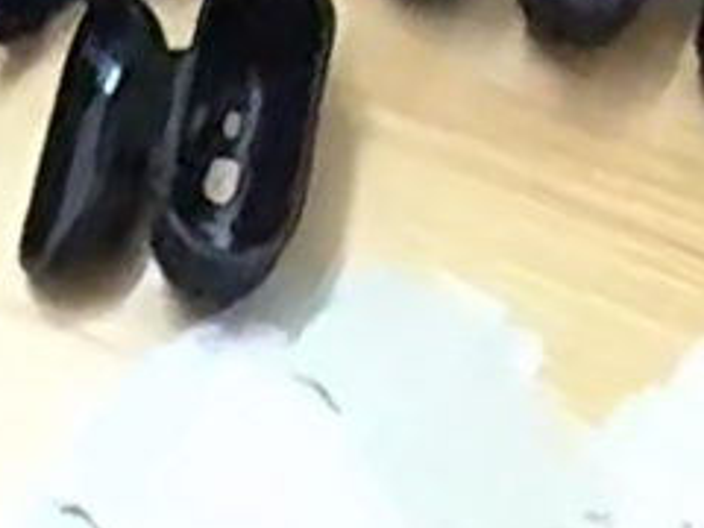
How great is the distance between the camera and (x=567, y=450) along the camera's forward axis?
14.93 inches

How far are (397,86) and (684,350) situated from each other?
0.081 metres

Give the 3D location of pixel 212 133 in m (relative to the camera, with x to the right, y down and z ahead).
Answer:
(-0.029, -0.027, 0.404)

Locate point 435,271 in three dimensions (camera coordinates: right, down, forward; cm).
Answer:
(1.6, 0.2, 39.5)

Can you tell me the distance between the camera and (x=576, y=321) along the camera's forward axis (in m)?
0.392

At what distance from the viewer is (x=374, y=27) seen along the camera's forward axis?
42.1 cm

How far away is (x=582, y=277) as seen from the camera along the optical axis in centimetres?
39.8

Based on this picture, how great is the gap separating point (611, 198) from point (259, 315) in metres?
0.078

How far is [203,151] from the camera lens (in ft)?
1.324

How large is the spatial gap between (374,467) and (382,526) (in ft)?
0.038

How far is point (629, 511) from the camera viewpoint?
0.375 metres

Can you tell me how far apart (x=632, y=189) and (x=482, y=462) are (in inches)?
2.80

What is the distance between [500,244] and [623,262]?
0.081ft

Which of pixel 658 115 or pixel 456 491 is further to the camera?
pixel 658 115

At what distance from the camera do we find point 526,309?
15.44 inches

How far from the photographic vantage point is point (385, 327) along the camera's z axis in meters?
0.386

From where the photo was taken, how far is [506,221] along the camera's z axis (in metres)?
0.403

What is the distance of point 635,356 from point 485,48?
7.7 cm

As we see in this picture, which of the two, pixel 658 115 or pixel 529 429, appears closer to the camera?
pixel 529 429

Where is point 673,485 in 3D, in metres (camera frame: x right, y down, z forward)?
(0.060, 0.042, 0.378)
